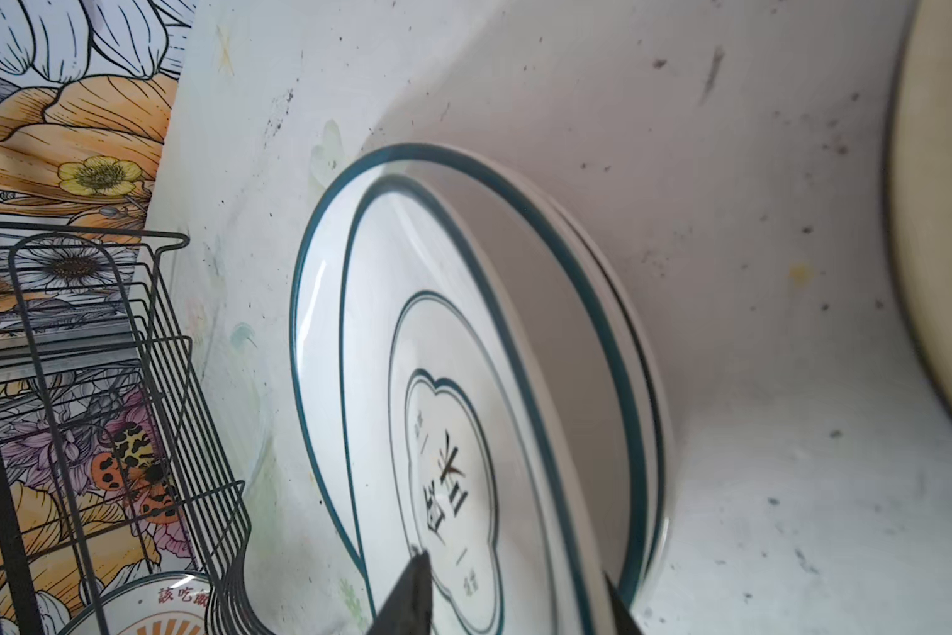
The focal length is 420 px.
Along the horizontal axis, is the white dark-rimmed plate at pixel (451, 479) left of the end effector?
Yep

Does the gripper undershoot the white dark-rimmed plate at pixel (451, 479) with its fingertips when it advances 10mm in its pointing direction?
Yep

In which vertical direction, as seen in the image, should the gripper move to get farther from the rimmed plates at pixel (464, 433)?
Down

